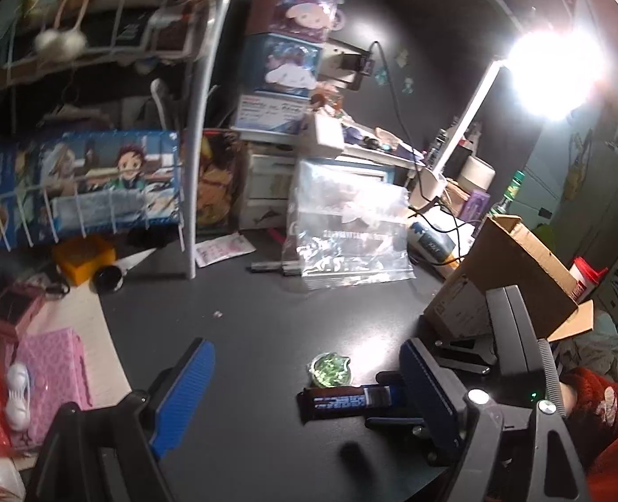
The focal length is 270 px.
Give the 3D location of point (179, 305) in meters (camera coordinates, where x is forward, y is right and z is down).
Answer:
(0.276, -0.146, 0.060)

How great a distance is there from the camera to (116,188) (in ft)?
0.746

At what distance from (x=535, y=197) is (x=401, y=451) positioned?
1.410 m

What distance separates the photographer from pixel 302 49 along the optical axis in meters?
0.293

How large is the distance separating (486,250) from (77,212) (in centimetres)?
44.7

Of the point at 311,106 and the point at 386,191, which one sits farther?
the point at 386,191

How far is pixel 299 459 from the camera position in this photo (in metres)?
0.183

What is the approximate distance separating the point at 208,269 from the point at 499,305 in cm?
31.9

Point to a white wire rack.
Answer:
(193, 145)

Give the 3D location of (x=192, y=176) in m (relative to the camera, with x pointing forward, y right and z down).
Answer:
(0.234, -0.110, -0.072)

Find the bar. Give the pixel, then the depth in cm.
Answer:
(343, 402), 22.4 cm

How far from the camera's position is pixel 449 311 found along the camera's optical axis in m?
0.324

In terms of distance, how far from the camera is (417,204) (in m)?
0.566

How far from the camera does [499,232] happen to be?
0.243 metres

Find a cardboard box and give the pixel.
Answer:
[511, 278]

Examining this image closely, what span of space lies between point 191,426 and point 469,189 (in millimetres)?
763

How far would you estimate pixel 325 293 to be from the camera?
35.6 centimetres

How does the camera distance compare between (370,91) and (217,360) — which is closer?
(217,360)

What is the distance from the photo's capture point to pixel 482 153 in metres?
0.645

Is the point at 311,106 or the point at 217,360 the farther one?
the point at 311,106
